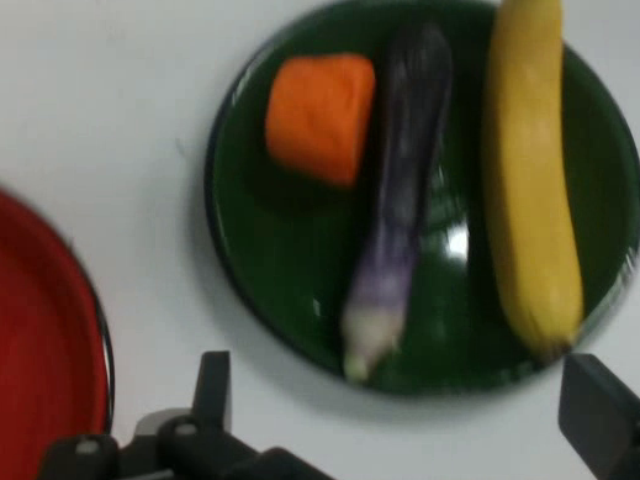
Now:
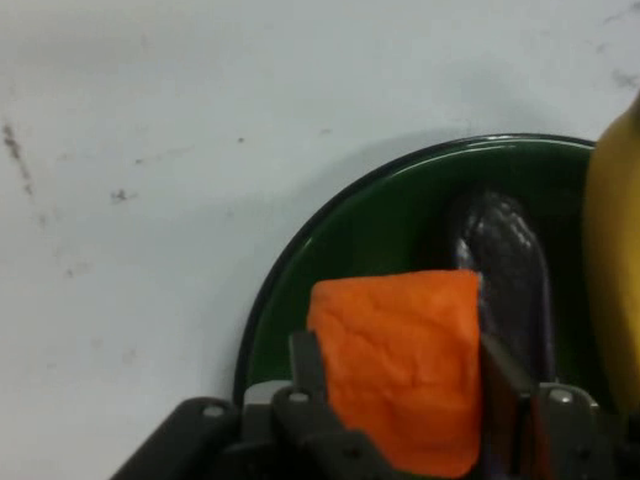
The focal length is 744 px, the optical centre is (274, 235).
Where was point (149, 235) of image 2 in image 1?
[175, 23]
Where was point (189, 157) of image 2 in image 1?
out of view
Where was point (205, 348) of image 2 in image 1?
[198, 108]
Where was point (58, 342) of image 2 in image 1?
[91, 83]
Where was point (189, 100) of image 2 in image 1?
out of view
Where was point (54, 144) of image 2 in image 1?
out of view
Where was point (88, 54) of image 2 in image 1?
out of view
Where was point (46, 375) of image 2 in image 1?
[77, 104]
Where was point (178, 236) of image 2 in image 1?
[196, 28]
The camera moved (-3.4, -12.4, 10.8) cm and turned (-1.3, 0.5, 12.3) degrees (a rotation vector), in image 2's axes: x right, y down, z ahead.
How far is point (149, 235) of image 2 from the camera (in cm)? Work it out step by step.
Match in image 1: (175, 23)
Lens distortion: small
Corrected for the turn = (175, 23) rotated by (1.3, -0.5, -12.3) degrees = (123, 31)
Parallax in y = 31 - 235 = -204 px
Pixels from centre = 31 - 235 = -204 px
Depth = (focal length · move down - pixels from centre · move ahead) / parallax = (744 · (-12.4) - (-204) · 10.8) / (-204) = (-9225.6 - (-2203.2)) / (-204) = -7022.4 / (-204) = 34.4 cm
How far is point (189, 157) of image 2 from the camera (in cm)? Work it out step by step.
Match in image 1: out of view, so can't triangulate
Estimated depth ≈ 35.4 cm
